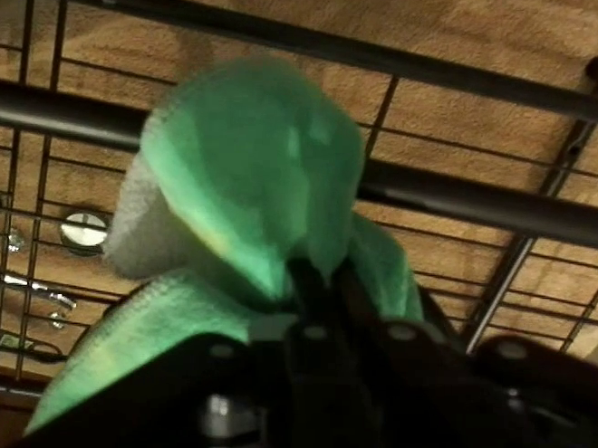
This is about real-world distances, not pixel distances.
Between the spot at pixel (587, 281) and the spot at pixel (72, 305), what's the distance?

46.7 centimeters

For the log: distance between the spot at pixel (441, 28) and the spot at pixel (93, 151)?

28.0 centimeters

Length of the straight line joining the spot at pixel (250, 215) and the spot at pixel (556, 433)?

7.8 centimeters

Find the depth of the spot at pixel (250, 215).

16.2 centimeters

Does the camera see the spot at pixel (587, 281) at a greater distance than the spot at pixel (93, 151)?

Yes

what depth is the spot at pixel (441, 28) at

51.4 centimeters

